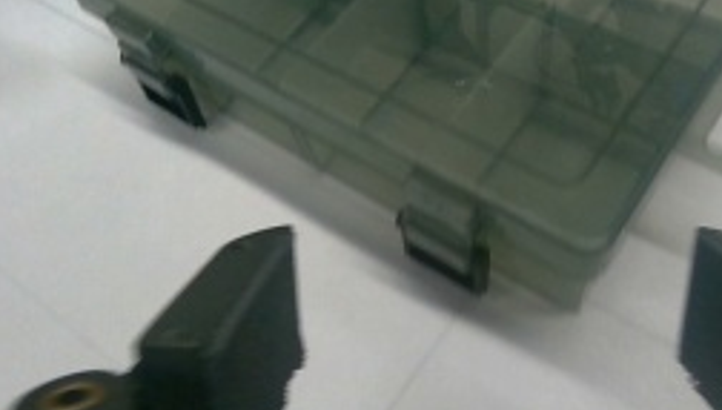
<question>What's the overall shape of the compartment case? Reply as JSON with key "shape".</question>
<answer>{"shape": "flat rectangular box with rounded corners"}</answer>
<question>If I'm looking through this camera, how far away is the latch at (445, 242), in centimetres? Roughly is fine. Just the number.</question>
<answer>16</answer>
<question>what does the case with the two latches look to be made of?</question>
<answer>It looks like translucent plastic.</answer>
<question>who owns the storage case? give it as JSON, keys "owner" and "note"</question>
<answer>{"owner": null, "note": "can't tell from the photo"}</answer>
